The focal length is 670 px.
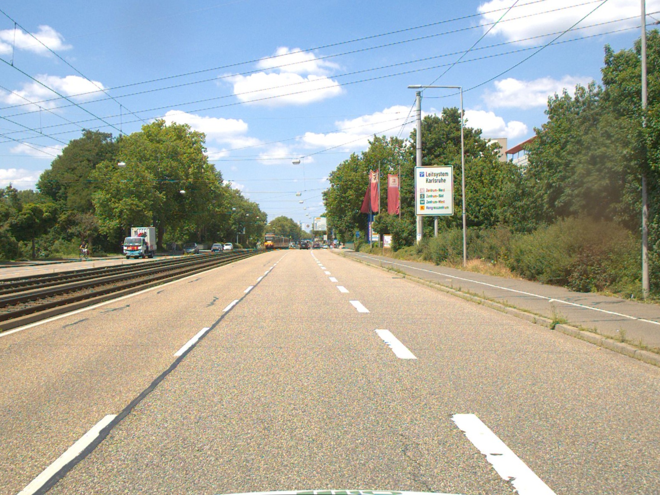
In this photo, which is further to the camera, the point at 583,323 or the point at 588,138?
the point at 588,138

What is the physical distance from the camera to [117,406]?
593 cm

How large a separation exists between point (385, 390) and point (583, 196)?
2657 centimetres

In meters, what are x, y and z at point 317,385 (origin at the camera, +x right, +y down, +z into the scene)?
(-0.13, 1.39, 7.03)

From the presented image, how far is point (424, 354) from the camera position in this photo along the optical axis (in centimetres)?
907

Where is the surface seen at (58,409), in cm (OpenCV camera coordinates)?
(-240, 137, 585)

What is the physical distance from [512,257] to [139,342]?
739 inches

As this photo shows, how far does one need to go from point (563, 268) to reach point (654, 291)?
195 inches

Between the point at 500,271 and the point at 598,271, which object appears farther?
the point at 500,271

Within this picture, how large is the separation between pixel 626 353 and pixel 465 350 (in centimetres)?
223

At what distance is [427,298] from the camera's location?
17.6m

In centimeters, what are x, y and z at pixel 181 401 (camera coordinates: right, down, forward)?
(-139, 138, 623)

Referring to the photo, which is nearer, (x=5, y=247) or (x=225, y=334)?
(x=225, y=334)

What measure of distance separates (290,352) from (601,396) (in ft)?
12.9

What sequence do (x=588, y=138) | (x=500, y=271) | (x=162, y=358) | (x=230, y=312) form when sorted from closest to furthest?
(x=162, y=358), (x=230, y=312), (x=500, y=271), (x=588, y=138)

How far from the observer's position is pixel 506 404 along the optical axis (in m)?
6.28

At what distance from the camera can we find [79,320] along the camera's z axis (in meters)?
12.4

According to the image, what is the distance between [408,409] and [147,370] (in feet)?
10.6

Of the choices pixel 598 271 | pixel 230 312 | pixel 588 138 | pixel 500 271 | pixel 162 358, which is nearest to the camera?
pixel 162 358

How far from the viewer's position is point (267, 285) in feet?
73.4

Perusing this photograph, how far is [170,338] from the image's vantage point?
10077 millimetres

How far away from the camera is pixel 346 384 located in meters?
7.07

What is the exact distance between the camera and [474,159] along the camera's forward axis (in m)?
59.4
